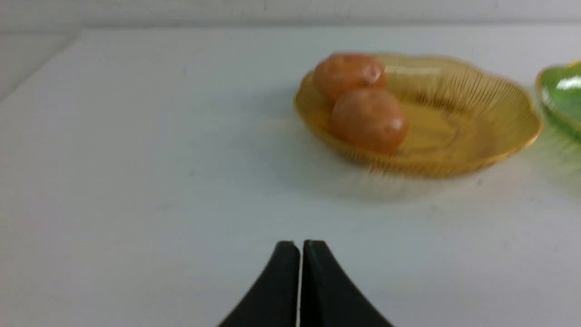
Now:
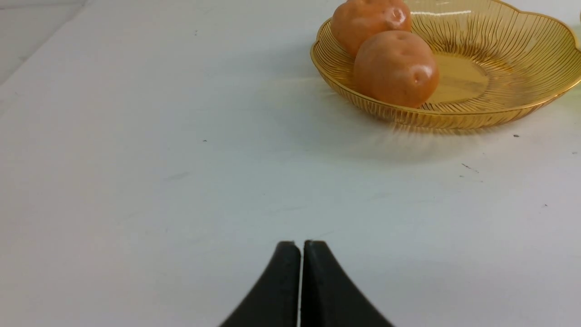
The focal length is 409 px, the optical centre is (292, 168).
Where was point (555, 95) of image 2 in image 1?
[513, 148]
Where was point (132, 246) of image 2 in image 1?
[115, 277]
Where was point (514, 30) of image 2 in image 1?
[479, 87]
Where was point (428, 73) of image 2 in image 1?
[398, 126]
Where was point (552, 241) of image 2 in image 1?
[509, 282]
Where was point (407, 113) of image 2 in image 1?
[381, 159]
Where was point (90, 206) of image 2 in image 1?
[75, 236]
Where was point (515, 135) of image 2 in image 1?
[479, 183]
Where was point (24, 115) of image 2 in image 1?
[13, 145]
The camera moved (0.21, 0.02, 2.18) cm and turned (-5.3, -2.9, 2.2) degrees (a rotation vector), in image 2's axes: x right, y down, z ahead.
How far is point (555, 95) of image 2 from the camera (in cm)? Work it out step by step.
Match in image 1: (513, 148)
Lens distortion: small
With the camera's turn undone = (513, 148) rotated by (5.3, 2.9, -2.2) degrees = (541, 99)
Parallax in x = 541 − 555 = -14 px
Pixels from centre = 541 − 292 = 249 px
Depth = (focal length × move right − pixels from centre × move ahead) / parallax = (409 × 0.21 − 249 × 2.18) / (-14) = (85.89 − 542.82) / (-14) = -456.93 / (-14) = 32.6 cm
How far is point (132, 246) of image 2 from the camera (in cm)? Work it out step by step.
Match in image 1: (115, 277)
Lens distortion: small
With the camera's turn undone = (115, 277) rotated by (5.3, 2.9, -2.2) degrees = (146, 242)
Parallax in x = 146 − 132 = 14 px
Pixels from centre = 146 − 292 = -146 px
Depth = (focal length × move right − pixels from centre × move ahead) / parallax = (409 × 0.21 − (-146) × 2.18) / 14 = (85.89 − (-318.28)) / 14 = 404.17 / 14 = 28.9 cm
